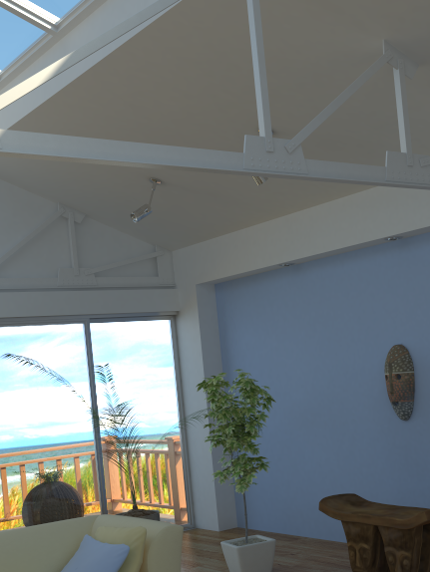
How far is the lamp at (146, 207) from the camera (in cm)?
659.2
